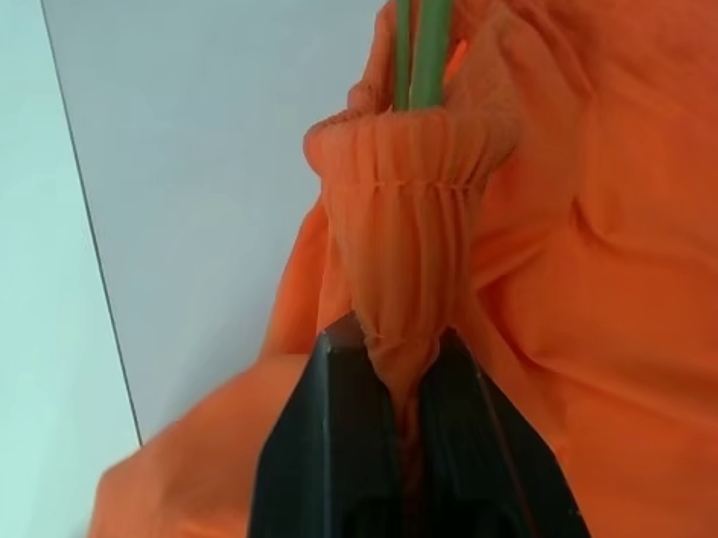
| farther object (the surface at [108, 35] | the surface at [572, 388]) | The surface at [108, 35] |
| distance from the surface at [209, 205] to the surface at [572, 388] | 18.4 cm |
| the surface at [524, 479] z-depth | 6.4 cm |
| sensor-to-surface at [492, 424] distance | 6.6 cm |
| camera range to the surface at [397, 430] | 6.8 cm |
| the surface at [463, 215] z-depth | 6.7 cm |
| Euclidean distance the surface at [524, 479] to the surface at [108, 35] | 34.4 cm |
